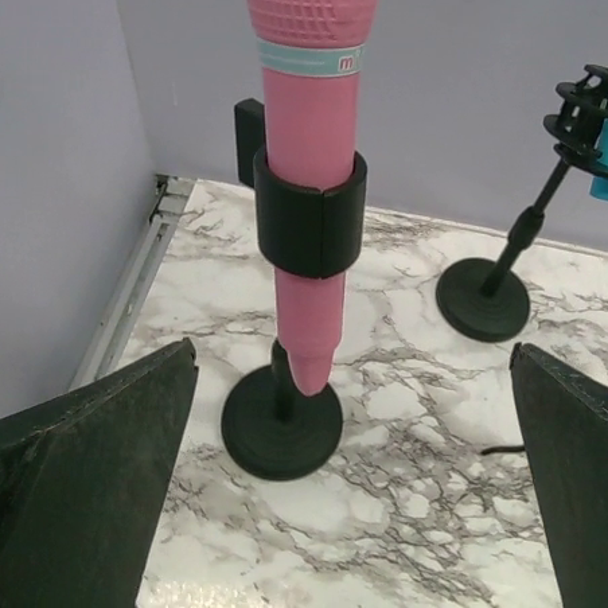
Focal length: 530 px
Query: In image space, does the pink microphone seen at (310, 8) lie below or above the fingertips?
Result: above
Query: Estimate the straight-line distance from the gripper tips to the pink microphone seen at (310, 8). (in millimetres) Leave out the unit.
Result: 106
